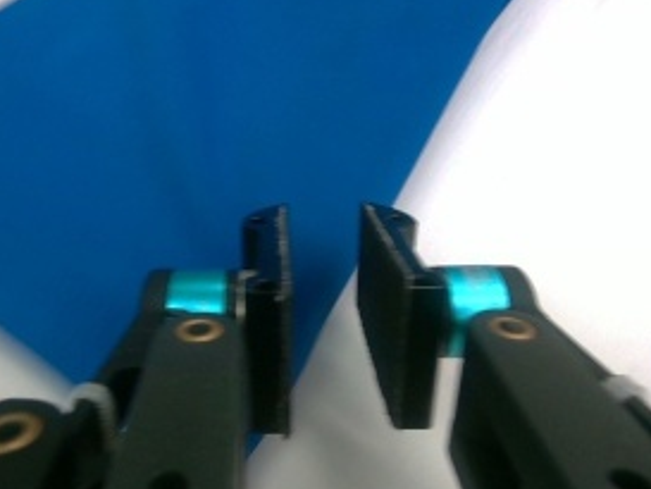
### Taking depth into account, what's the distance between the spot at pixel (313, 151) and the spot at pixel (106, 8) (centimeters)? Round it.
About 10 cm.

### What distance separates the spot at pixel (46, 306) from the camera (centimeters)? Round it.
About 15 cm.

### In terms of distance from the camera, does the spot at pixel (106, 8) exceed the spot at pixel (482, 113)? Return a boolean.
True

